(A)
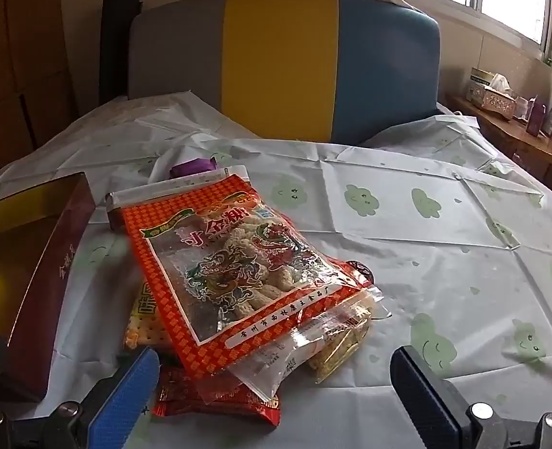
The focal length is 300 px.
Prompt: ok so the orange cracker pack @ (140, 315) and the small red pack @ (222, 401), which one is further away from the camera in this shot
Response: The more distant is the orange cracker pack.

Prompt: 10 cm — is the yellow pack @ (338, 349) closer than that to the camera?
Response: no

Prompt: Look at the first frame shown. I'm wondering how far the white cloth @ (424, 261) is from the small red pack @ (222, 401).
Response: That's roughly 24.3 cm.

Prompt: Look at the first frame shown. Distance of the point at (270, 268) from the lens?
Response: Roughly 21.1 cm from the viewpoint.

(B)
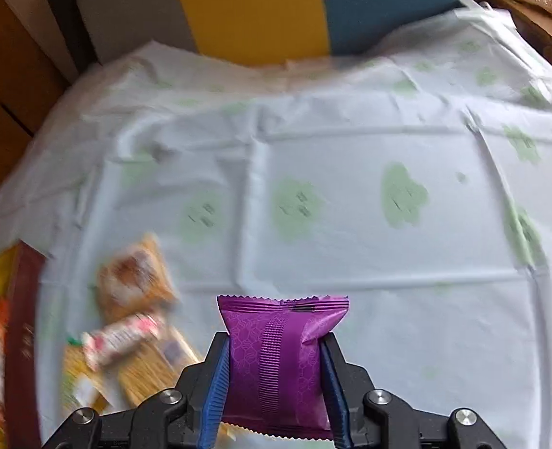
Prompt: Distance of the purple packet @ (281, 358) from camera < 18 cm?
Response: yes

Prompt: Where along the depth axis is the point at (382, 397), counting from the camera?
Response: It's 7.0 cm away.

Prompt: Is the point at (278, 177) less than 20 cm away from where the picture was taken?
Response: no

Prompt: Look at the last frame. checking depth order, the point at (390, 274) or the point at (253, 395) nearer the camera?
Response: It's the point at (253, 395).

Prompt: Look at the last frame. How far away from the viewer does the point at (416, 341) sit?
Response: Around 18.4 cm.

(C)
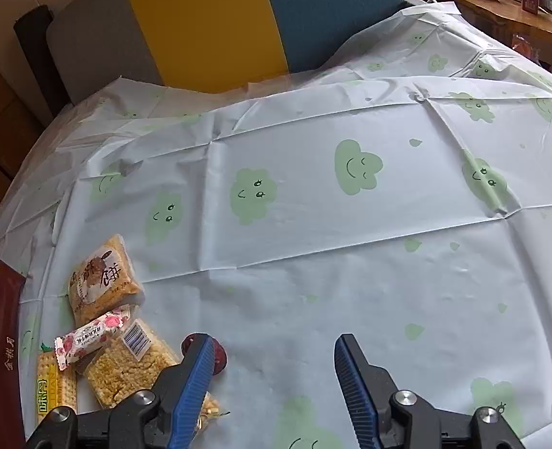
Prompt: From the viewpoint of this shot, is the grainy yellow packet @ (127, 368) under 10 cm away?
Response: no

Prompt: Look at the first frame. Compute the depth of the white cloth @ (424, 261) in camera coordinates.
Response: Approximately 28.5 cm.

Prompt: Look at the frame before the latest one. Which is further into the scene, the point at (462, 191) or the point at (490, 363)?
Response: That's the point at (462, 191).

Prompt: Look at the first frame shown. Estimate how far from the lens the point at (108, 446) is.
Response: Maybe 5.6 cm.

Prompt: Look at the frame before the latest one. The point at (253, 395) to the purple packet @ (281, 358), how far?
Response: I'd say 1.7 cm.

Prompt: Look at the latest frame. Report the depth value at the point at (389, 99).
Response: Roughly 30.9 cm from the viewpoint.

